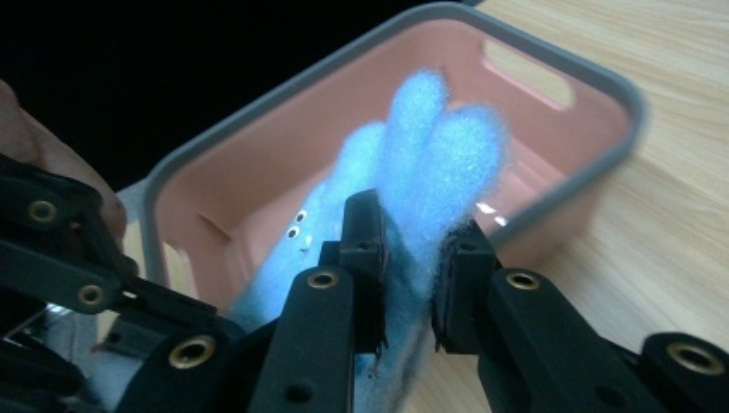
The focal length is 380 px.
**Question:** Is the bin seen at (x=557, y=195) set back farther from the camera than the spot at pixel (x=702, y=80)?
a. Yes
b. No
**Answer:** b

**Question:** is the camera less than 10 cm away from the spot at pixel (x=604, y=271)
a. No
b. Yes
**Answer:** a

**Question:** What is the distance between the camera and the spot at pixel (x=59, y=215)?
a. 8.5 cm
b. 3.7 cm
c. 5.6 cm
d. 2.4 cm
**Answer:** a

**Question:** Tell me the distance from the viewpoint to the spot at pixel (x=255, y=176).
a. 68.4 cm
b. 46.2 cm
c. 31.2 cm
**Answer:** c

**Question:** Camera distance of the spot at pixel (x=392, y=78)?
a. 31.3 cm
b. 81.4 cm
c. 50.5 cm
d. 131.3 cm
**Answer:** a

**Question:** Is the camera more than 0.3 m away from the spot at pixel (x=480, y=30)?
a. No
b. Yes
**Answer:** a

